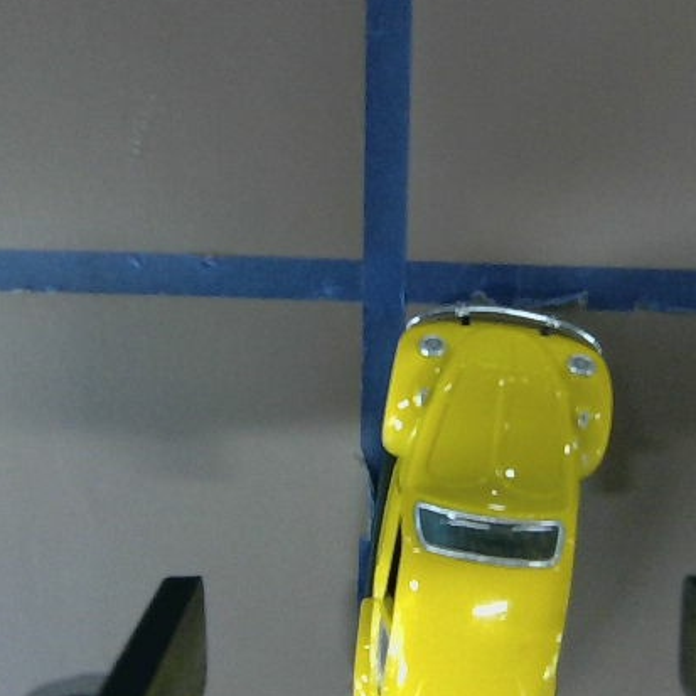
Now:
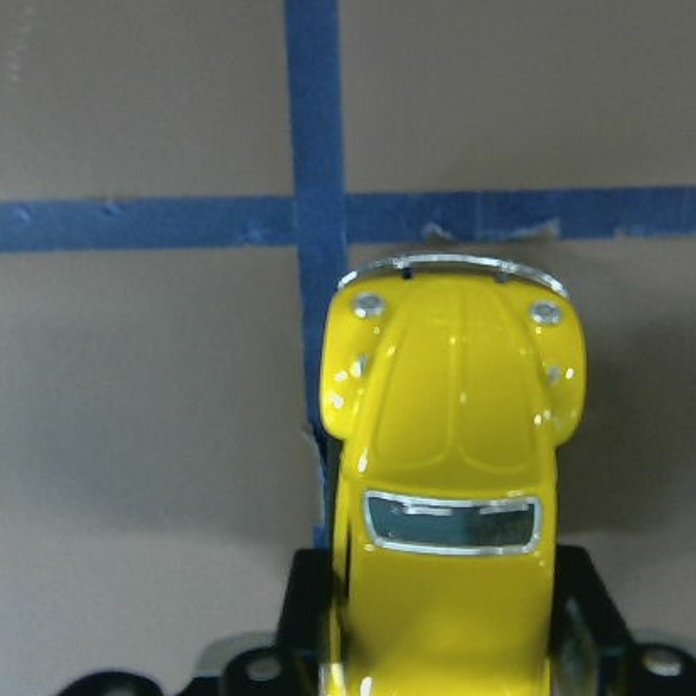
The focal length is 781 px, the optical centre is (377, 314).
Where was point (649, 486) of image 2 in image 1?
[653, 524]
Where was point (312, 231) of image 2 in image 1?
[376, 291]
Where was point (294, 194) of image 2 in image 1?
[363, 259]
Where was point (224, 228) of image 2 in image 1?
[302, 284]
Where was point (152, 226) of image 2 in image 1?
[241, 279]
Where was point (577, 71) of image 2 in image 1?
[609, 170]
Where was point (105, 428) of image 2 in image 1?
[189, 445]
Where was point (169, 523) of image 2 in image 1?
[237, 529]
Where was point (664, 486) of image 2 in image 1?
[666, 525]
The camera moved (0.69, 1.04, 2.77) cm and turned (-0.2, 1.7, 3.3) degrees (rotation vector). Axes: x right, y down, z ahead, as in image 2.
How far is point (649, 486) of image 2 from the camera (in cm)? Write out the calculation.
Same point in image 1: (653, 524)
Lens distortion: small
With the camera's turn undone = (653, 524) rotated by (0.2, -1.7, -3.3) degrees = (638, 504)
Disparity in y = 504 - 486 = 18 px
Pixels from centre = 504 - 314 = 190 px
Depth = (focal length * move down - pixels from centre * move ahead) / disparity = (781 * 1.04 - 190 * 2.77) / 18 = (812.24 - 526.3) / 18 = 285.94 / 18 = 15.9 cm
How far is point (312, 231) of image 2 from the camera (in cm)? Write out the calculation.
Same point in image 1: (376, 291)
Lens distortion: small
With the camera's turn undone = (376, 291) rotated by (0.2, -1.7, -3.3) degrees = (351, 289)
Disparity in y = 289 - 231 = 58 px
Pixels from centre = 289 - 314 = -25 px
Depth = (focal length * move down - pixels from centre * move ahead) / disparity = (781 * 1.04 - (-25) * 2.77) / 58 = (812.24 - (-69.25)) / 58 = 881.49 / 58 = 15.2 cm
